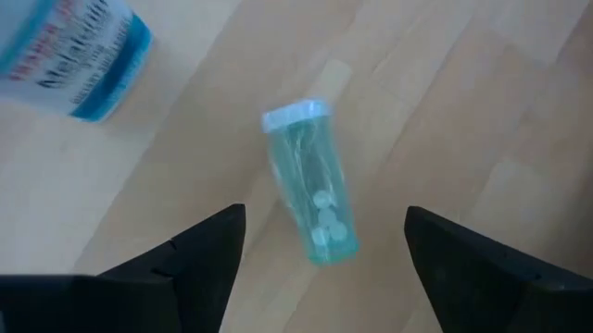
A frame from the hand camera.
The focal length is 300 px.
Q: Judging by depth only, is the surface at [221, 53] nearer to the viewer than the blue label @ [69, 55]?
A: Nope
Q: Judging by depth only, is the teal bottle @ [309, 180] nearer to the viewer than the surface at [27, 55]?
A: Nope
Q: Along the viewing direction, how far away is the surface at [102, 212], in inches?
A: 5 in
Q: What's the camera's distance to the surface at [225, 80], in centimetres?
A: 13 cm
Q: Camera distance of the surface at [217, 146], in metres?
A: 0.13 m
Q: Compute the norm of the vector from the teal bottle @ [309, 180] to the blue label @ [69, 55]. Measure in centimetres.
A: 9 cm
